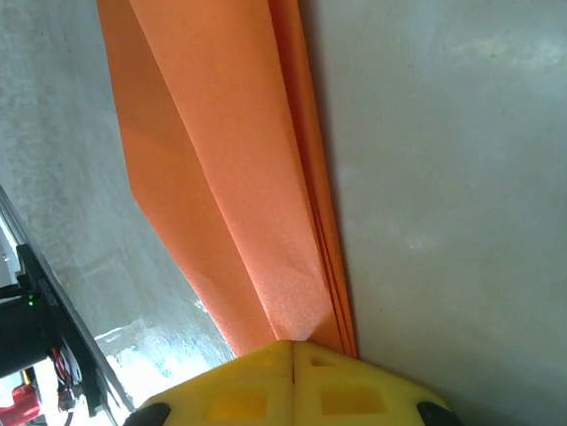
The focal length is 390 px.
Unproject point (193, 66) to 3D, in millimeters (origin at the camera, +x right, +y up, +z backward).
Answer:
(-21, 34, -91)

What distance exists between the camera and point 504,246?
5.3 cm

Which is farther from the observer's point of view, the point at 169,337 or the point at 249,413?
the point at 169,337

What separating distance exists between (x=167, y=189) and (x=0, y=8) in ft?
0.719

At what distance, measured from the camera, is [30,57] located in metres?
0.221

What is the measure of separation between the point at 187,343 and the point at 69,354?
22.5cm

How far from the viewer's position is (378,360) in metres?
0.076

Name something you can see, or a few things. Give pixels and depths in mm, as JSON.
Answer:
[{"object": "paper", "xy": [221, 171], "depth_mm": 94}]

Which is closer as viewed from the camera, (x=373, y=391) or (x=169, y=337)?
(x=373, y=391)

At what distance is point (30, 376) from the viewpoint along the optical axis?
28.73 inches

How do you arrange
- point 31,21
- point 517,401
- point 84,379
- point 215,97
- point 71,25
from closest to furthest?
point 517,401, point 215,97, point 71,25, point 31,21, point 84,379

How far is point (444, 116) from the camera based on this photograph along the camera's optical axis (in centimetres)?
5.5

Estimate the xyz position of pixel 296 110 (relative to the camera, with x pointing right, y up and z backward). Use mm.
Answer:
(3, 19, -73)

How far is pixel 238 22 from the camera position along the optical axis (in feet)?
0.249

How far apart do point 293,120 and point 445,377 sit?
5.3 centimetres

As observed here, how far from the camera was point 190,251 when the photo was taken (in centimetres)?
12.3

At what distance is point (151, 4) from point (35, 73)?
0.165 meters

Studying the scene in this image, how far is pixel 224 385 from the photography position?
0.070 meters
